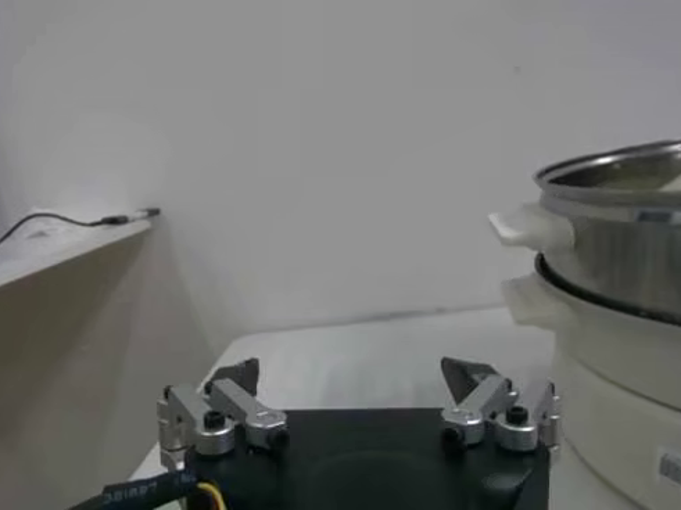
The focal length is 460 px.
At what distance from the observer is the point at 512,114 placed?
2.030 ft

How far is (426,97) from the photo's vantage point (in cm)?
62.8

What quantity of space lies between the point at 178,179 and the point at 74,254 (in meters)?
0.221

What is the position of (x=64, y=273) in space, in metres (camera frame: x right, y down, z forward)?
(-0.494, 0.033, 0.795)

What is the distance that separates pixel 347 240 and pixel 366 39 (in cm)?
28.5

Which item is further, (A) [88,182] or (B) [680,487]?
(A) [88,182]

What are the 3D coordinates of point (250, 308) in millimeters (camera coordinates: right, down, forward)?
(-152, 90, 766)

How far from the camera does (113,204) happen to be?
2.448 ft

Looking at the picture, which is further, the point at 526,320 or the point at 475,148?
the point at 475,148

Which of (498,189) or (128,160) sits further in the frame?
(128,160)

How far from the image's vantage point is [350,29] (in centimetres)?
61.6

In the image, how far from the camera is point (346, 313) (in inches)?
29.33

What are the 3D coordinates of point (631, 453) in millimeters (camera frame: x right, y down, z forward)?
(186, 127, 295)

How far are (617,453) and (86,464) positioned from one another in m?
0.991

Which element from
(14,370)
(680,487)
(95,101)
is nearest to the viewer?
(680,487)

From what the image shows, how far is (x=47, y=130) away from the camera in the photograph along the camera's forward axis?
72.5cm

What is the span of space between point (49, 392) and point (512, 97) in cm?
97.9

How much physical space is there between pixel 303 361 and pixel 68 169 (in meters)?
0.506

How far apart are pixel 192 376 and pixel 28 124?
0.508 meters

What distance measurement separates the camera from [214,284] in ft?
2.502

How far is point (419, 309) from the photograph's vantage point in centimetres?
72.5

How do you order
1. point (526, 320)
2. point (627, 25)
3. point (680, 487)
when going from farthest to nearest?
point (627, 25), point (526, 320), point (680, 487)

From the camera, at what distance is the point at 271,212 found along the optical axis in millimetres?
712
